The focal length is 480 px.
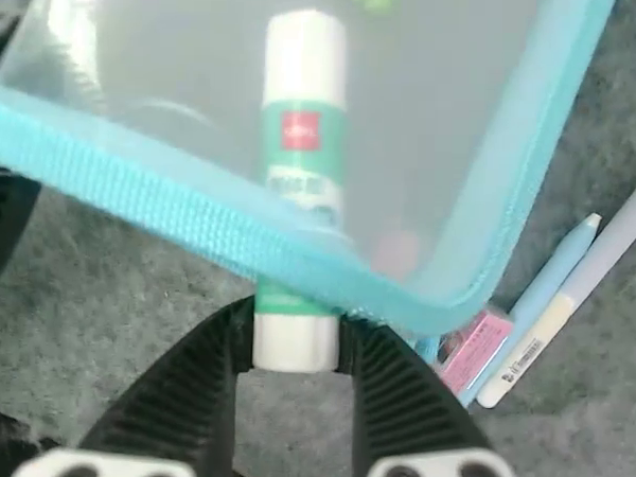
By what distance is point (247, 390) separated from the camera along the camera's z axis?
9.96 inches

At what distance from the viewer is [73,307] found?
235 mm

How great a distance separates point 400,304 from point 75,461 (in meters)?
0.072

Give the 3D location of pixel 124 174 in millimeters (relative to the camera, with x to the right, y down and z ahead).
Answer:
(-41, -14, 102)

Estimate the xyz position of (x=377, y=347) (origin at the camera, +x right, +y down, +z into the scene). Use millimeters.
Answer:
(14, 25, 110)

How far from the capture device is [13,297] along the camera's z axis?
0.764 feet

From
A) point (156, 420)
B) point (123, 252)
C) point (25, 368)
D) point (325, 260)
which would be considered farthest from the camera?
point (25, 368)

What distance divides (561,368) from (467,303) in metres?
0.150

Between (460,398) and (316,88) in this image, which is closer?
(316,88)

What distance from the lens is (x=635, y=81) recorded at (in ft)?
0.630

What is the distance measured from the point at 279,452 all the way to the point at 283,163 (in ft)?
0.665

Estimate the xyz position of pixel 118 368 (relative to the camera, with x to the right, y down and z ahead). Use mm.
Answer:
(-103, 67, 249)

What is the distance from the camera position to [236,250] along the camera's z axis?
0.348ft

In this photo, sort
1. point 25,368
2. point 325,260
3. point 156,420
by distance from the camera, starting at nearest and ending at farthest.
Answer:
point 156,420, point 325,260, point 25,368

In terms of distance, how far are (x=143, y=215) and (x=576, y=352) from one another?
224 mm

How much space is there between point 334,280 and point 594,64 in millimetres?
157

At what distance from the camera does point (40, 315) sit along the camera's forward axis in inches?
9.32

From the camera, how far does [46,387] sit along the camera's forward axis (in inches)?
10.00

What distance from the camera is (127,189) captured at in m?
0.103

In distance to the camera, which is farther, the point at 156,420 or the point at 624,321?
the point at 624,321

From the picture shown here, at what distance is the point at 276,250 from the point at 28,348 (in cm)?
20.3

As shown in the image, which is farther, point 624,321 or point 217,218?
point 624,321

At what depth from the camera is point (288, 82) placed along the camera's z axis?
12.1 centimetres
